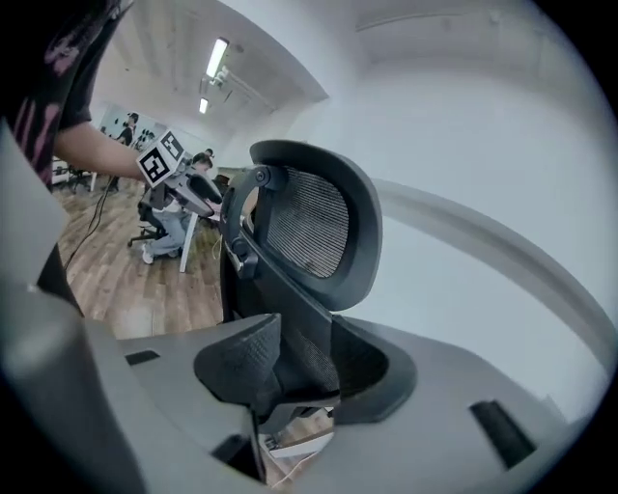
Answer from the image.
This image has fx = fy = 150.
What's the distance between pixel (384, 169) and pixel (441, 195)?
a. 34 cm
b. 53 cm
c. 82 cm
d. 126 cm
a
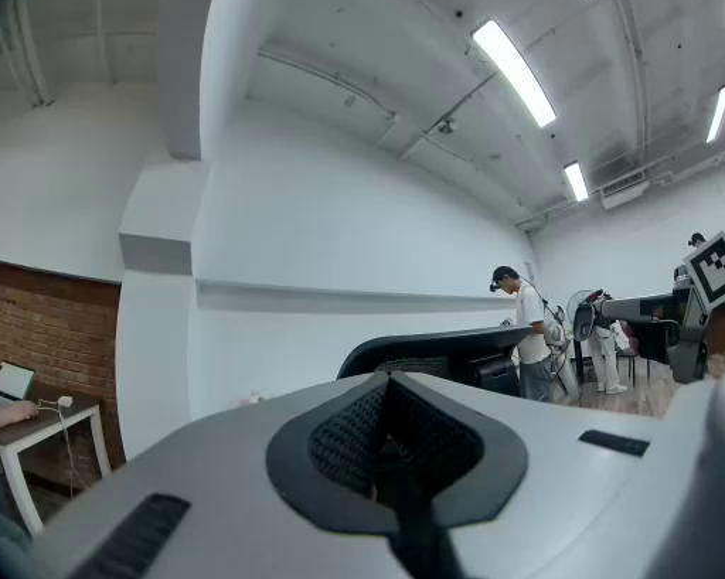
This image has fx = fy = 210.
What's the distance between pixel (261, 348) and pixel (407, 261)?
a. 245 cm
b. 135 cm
b
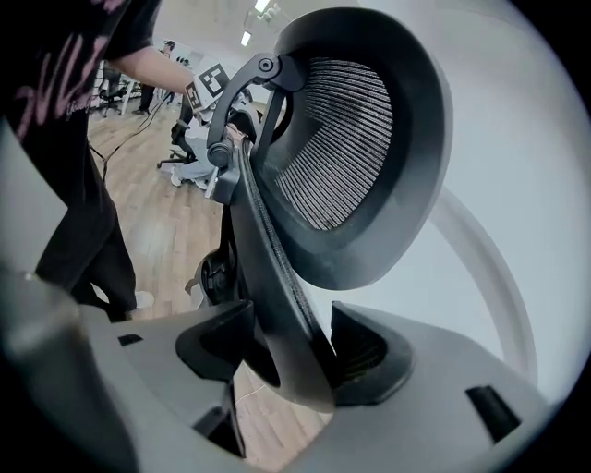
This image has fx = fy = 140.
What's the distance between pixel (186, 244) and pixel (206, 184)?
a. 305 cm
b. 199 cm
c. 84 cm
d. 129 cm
c
